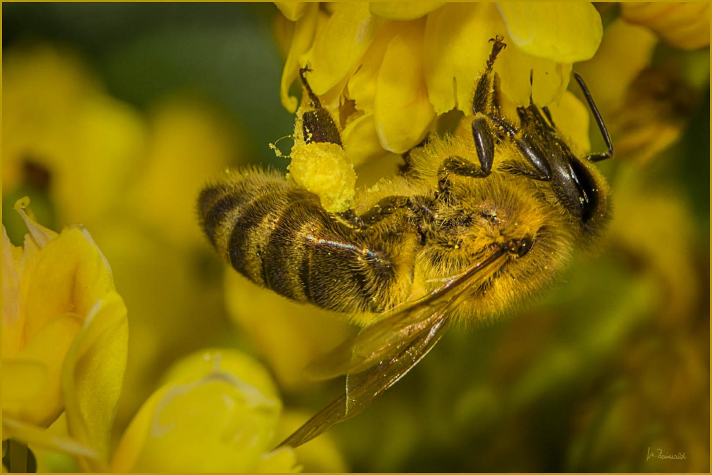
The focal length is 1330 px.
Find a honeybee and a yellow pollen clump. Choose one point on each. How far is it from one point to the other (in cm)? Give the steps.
Honeybee: pixel (414, 235), depth ≈ 4.2 cm
Yellow pollen clump: pixel (325, 173), depth ≈ 4.1 cm
Offset across the image ≈ 0.3 cm
Depth offset = 4.2 − 4.1 = 0.1 cm
Distance = √(offset across the image² + depth offset²) = √(0.3² + 0.1²) = 0.3 cm
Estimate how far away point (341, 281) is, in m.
0.041
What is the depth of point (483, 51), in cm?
4.2
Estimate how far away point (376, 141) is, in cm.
4.3
